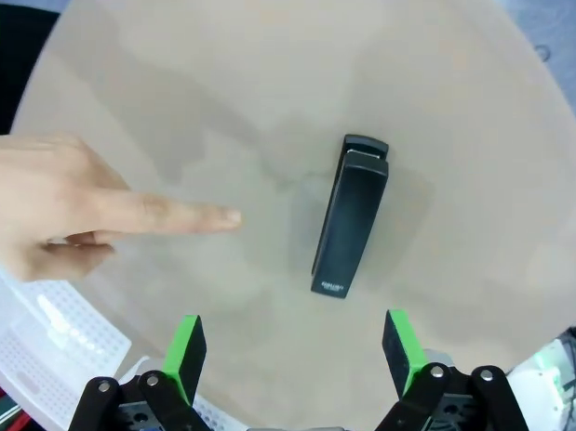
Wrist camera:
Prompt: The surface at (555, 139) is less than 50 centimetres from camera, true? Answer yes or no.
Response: yes

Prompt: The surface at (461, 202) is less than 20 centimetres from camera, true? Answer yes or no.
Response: no

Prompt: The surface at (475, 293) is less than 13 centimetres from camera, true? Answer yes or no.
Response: no

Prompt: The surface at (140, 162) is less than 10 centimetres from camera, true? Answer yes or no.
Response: no

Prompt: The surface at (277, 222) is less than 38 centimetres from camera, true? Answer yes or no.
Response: yes

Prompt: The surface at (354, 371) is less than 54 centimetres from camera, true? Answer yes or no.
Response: yes

